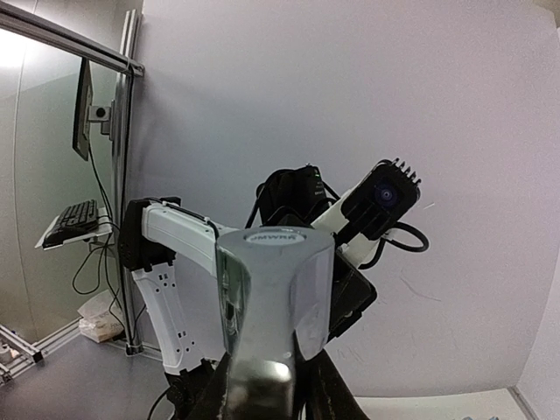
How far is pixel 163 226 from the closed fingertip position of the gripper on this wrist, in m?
0.353

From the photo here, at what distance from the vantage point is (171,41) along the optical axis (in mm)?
601

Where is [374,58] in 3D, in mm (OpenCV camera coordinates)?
(198, -302, 524)

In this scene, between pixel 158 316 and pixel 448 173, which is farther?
pixel 448 173

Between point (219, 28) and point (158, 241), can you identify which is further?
point (219, 28)

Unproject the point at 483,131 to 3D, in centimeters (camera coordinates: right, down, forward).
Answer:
(42.6, -16.0, 49.7)

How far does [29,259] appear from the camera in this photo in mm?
1276

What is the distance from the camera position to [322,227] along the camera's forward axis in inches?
8.84

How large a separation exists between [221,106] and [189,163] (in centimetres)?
14.0

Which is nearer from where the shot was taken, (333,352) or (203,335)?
(333,352)

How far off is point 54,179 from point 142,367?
102.2 cm

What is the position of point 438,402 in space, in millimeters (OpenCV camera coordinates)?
(389, 452, 539)

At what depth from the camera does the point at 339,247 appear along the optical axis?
0.703 feet

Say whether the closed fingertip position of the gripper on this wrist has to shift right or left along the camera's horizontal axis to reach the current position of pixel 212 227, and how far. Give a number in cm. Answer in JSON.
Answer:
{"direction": "left", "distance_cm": 8.3}

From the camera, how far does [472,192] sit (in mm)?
519

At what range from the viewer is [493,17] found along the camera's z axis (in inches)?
17.70

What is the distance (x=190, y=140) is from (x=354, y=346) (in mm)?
577

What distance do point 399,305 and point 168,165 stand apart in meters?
0.585

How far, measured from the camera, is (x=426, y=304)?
22.20 inches

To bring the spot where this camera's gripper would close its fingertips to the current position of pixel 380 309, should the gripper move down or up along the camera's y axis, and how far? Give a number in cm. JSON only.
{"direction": "down", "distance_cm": 15.6}

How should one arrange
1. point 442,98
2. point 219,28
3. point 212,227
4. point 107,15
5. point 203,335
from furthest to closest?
point 107,15 → point 203,335 → point 219,28 → point 442,98 → point 212,227

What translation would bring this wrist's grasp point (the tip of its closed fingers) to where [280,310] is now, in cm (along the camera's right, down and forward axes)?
(-0.1, -2.9, -2.9)

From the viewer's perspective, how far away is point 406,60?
0.511 m

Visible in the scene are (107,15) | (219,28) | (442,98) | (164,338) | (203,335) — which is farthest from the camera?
(107,15)

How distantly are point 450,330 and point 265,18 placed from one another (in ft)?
2.592

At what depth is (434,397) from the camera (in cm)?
55.6

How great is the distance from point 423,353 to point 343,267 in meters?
0.555
